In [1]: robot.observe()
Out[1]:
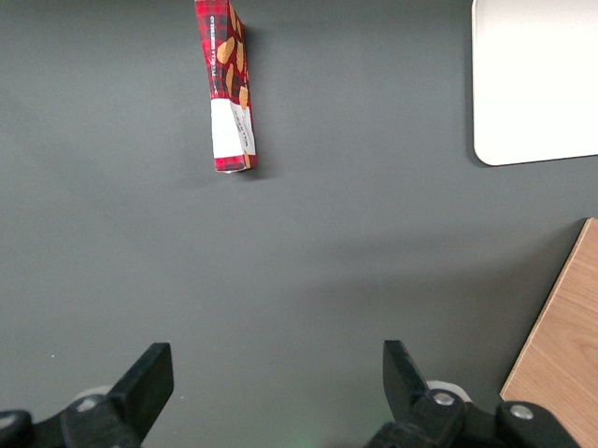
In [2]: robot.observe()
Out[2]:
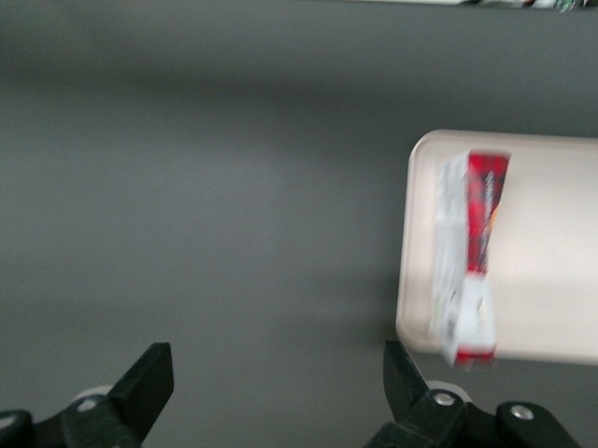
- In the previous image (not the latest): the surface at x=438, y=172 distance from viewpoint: 23 inches
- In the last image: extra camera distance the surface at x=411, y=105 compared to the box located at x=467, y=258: 3 inches
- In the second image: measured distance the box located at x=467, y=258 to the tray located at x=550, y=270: 6 inches
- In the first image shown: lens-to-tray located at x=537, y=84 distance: 22 inches
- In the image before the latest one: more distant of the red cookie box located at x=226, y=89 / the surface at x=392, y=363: The red cookie box located at x=226, y=89
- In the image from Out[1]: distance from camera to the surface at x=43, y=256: 24 inches
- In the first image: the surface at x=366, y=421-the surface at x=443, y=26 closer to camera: The surface at x=443, y=26
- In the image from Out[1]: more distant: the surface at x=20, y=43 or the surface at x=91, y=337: The surface at x=91, y=337
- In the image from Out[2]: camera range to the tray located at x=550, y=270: 17 inches
